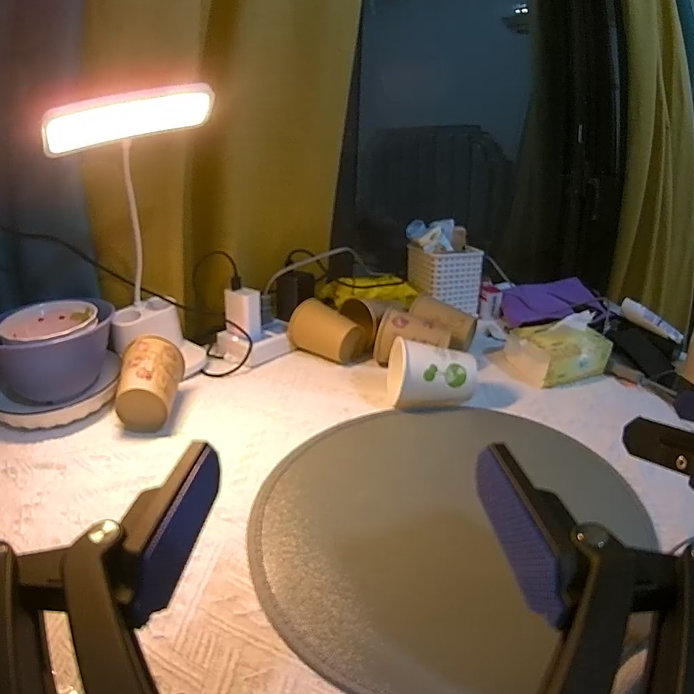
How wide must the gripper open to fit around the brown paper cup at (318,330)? 6.1 centimeters
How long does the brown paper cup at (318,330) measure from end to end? 9.4 centimeters
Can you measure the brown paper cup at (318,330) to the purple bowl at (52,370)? 31.3 centimeters
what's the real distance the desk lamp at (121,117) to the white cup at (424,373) 36.2 centimeters
